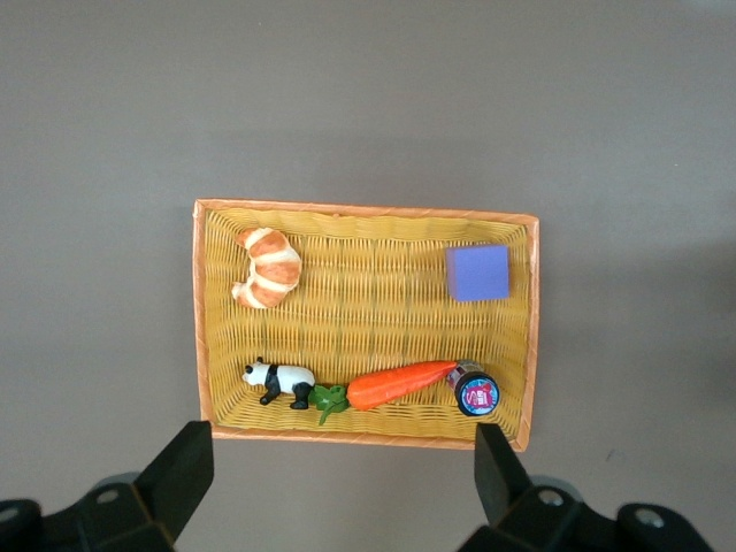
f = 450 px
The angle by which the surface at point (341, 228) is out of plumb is 28 deg.
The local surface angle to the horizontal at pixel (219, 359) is 64 deg.
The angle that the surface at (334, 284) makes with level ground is 0 deg.
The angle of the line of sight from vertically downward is 5 deg.
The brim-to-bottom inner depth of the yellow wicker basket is 6.2 centimetres.
